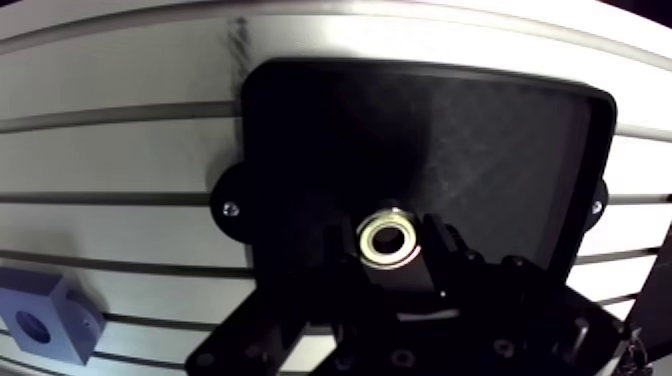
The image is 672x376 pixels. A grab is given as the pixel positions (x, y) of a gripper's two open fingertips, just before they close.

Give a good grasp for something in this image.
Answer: [[462, 99], [470, 43]]

